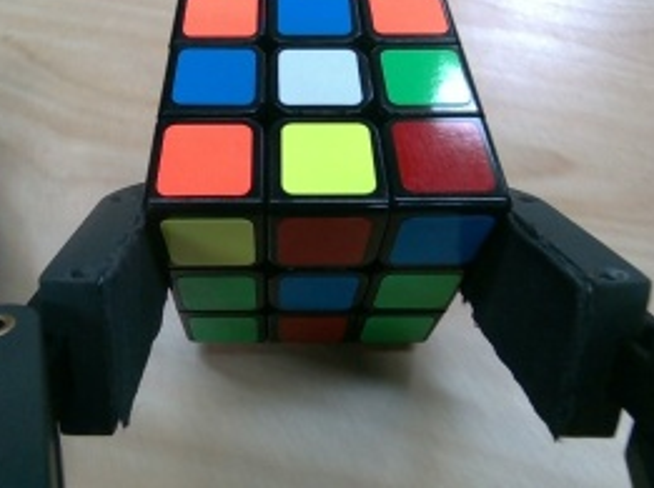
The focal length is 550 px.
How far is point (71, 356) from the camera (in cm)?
6.6
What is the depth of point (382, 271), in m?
0.09
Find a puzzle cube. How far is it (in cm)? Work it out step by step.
Location: (327, 203)
Edge pixels: (151, 166), (497, 166)
Size in pixels = 497 - 151 = 346 px
Actual size ~ 5.1 cm
Depth = focal length * actual size / size in pixels = 550 * 5.1 / 346 = 8.1 cm
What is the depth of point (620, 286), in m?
0.06
